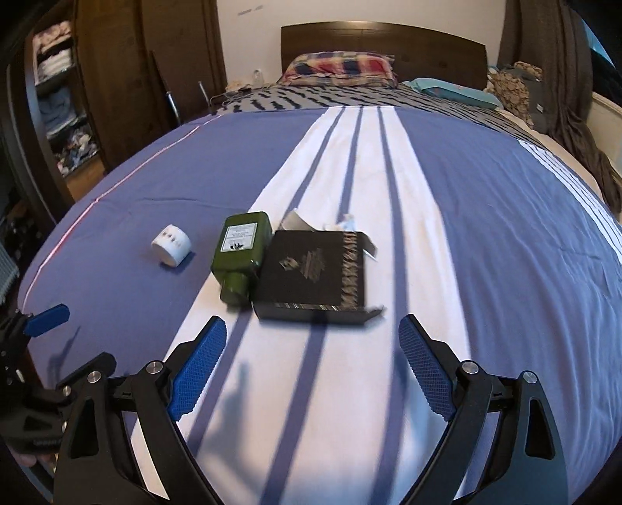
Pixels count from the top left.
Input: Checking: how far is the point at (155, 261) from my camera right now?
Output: About 8.2 inches.
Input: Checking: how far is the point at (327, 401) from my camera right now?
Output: About 4.5 inches.
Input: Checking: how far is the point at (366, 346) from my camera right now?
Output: About 5.3 inches.
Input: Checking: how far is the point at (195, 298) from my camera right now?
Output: About 6.8 inches.
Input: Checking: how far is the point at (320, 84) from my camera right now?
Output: About 42.6 inches.
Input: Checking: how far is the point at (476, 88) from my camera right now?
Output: About 40.8 inches.
